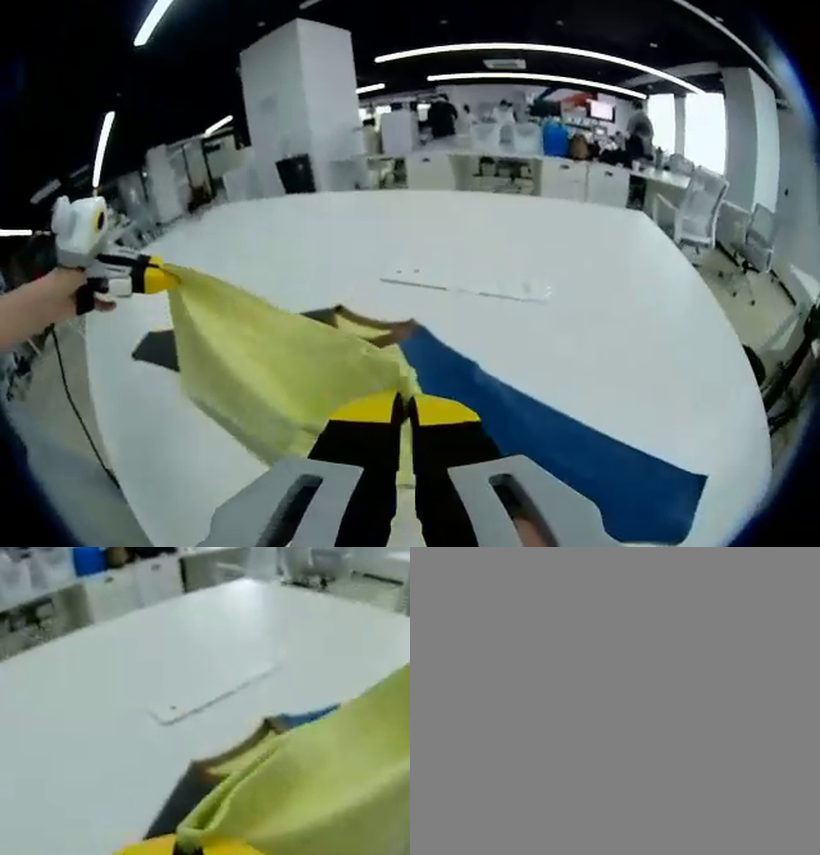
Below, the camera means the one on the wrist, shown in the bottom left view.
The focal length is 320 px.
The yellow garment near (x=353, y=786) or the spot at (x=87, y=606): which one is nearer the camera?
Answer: the yellow garment near (x=353, y=786)
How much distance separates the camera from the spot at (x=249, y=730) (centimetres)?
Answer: around 42.5 centimetres
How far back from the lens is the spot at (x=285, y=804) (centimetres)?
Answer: around 14.9 centimetres
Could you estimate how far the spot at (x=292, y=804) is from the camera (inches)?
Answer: around 5.9 inches
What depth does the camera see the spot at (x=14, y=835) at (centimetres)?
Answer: around 29.7 centimetres
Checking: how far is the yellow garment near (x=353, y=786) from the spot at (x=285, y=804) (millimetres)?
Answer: around 49 millimetres
